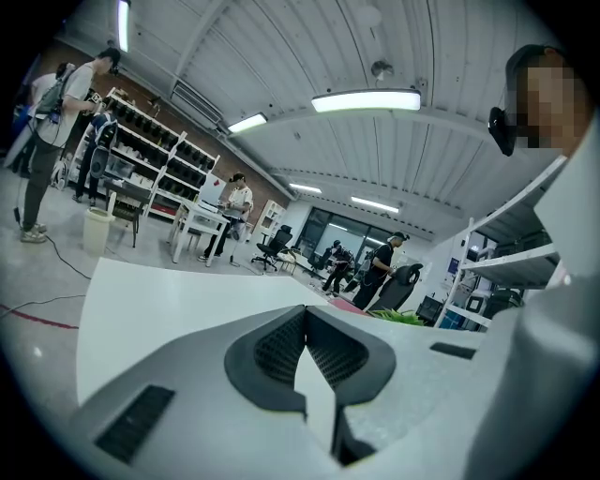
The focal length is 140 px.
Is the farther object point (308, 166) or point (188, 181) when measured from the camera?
point (308, 166)

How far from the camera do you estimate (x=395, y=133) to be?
4.853 feet

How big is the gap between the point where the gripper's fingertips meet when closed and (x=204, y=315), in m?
0.26

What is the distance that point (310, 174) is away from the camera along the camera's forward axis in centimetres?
381.5

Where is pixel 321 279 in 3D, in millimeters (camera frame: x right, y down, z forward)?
(603, 1435, 4577)

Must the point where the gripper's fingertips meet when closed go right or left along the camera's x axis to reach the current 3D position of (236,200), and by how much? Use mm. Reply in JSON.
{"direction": "left", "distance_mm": 1194}

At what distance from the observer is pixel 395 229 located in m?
3.92

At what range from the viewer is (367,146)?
6.528ft

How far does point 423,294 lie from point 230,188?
246.86 inches

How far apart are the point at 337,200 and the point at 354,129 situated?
3.02m

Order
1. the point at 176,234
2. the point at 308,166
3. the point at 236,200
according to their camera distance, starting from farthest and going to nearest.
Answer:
the point at 308,166 > the point at 236,200 > the point at 176,234

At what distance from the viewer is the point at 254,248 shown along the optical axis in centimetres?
442.9

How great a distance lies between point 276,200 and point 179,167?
3.37m

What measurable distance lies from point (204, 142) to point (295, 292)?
14.150 feet

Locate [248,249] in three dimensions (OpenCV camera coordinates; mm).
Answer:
(-1592, 382, 4003)

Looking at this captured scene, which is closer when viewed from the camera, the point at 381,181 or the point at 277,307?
the point at 277,307

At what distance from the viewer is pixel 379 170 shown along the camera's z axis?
2.39 m

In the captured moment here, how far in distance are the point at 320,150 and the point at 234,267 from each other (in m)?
2.87

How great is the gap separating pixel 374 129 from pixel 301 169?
248.6cm

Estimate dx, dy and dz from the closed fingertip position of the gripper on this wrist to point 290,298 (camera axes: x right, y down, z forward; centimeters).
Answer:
(-5.7, 18.4, 40.5)

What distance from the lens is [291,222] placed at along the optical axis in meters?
5.04

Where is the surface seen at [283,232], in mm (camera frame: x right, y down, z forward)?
(-480, -98, 3468)

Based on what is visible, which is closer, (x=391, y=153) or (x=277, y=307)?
(x=277, y=307)

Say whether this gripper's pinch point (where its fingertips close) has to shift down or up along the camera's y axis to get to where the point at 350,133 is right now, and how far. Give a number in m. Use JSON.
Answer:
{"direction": "up", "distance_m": 1.707}

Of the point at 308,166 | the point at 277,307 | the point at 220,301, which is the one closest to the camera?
the point at 220,301

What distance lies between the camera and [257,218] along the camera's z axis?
4.85 m

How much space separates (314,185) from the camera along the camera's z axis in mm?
4299
